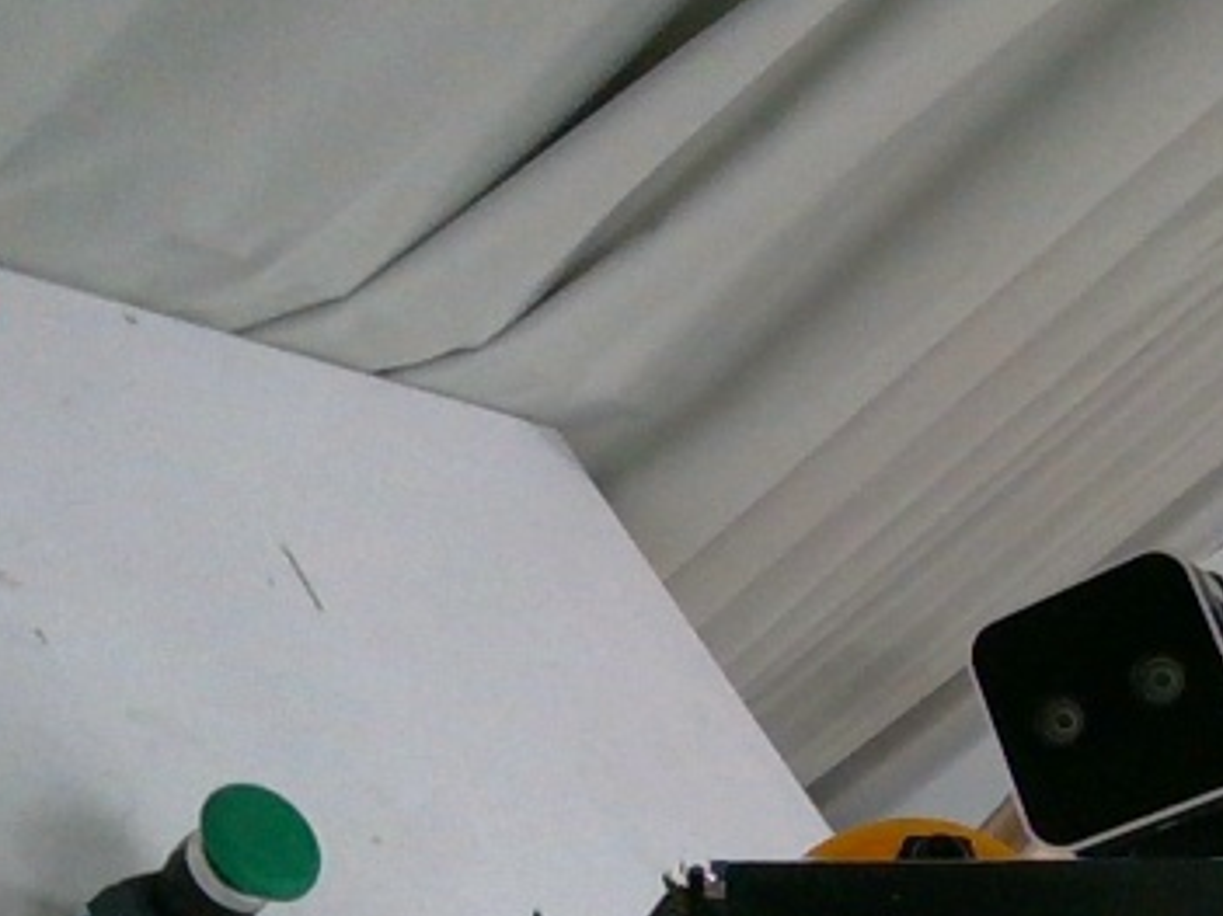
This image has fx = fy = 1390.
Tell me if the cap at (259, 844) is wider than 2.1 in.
no

